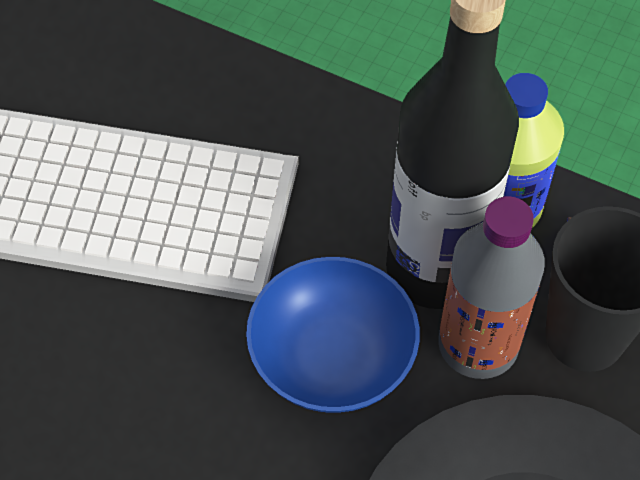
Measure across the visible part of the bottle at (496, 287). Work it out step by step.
Real span ~ 5.7 cm
Edges: (449, 279), (535, 295)
Apparent span = sqrt((535 - 449)**2 + (295 - 279)**2) = 87 px
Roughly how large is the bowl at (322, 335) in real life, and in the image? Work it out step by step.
Real span ~ 12.1 cm
Edges: (247, 335), (418, 335)
Apparent span = 418 - 247 = 171 px
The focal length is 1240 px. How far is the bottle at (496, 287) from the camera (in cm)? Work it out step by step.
Distance = focal length * real span / apparent span = 1240 * 5.7 / 87 = 81.2 cm
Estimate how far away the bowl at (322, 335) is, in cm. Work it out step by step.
Distance = focal length * real span / apparent span = 1240 * 12.1 / 171 = 87.7 cm
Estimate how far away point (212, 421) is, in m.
0.881
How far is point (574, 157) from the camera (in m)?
1.849
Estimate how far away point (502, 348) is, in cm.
86.1
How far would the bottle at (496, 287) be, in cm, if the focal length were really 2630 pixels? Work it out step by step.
Distance = focal length * real span / apparent span = 2630 * 5.7 / 87 = 172.3 cm
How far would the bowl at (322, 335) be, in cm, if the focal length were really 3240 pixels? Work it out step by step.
Distance = focal length * real span / apparent span = 3240 * 12.1 / 171 = 229.3 cm
